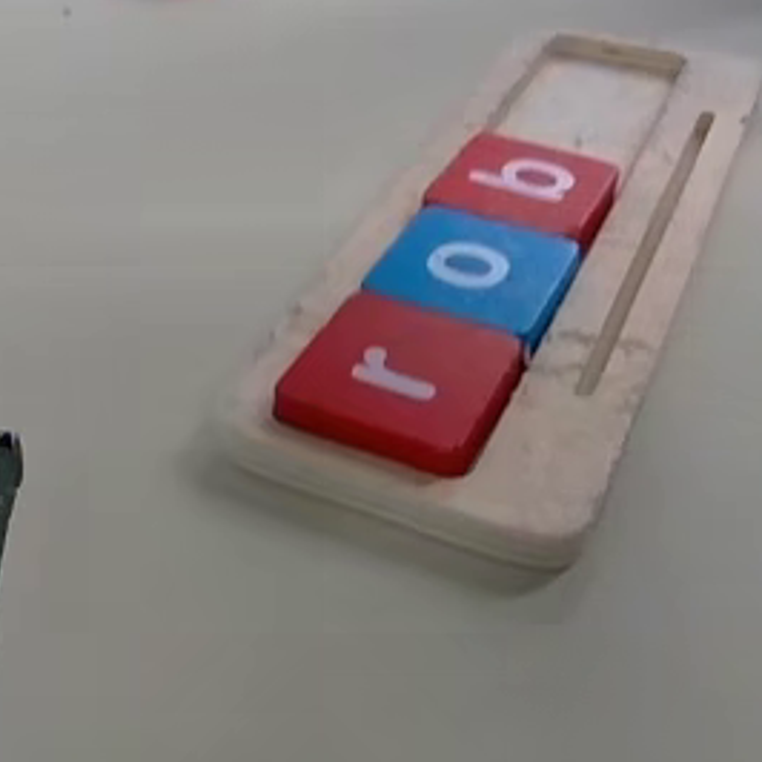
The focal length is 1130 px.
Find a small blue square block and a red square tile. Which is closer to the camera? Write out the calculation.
Small blue square block: at (468, 267), depth ~ 20.3 cm
Red square tile: at (396, 382), depth ~ 17.9 cm
Comparison: 17.9 < 20.3
Answer: red square tile
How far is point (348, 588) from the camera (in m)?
0.174
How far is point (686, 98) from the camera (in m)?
0.266
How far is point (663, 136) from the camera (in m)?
0.255
